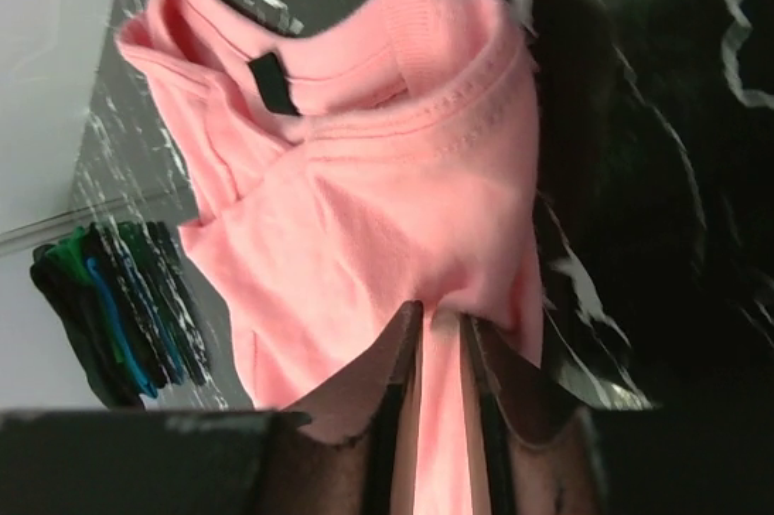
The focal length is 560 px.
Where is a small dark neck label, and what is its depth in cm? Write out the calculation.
Pixel: (266, 68)
Opposite edges: (261, 57), (284, 113)
Size in the image = √((284 - 261)² + (113 - 57)²) = 61 px
Physical size ≈ 1.9 cm
Depth = focal length × physical size / size in the image = 560 × 1.9 / 61 = 17.4 cm
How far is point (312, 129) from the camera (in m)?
0.158
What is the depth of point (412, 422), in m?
0.101
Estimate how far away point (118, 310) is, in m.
0.695
